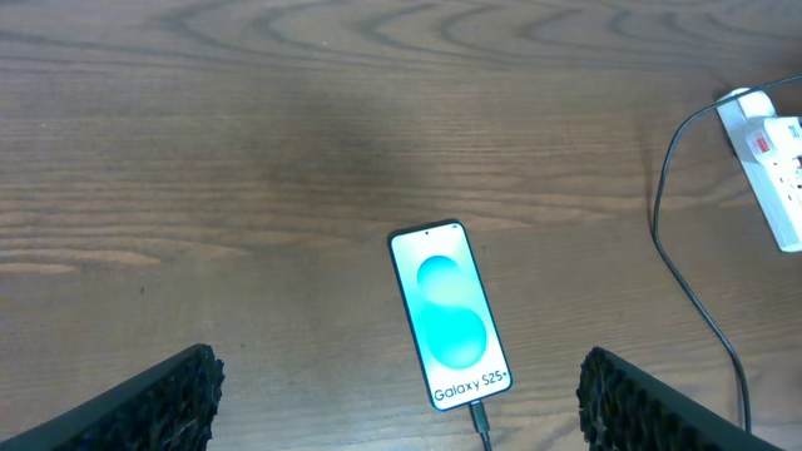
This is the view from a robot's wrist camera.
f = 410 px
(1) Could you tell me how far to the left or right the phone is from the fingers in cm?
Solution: 4 cm to the right
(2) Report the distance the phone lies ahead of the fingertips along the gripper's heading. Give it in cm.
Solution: about 22 cm
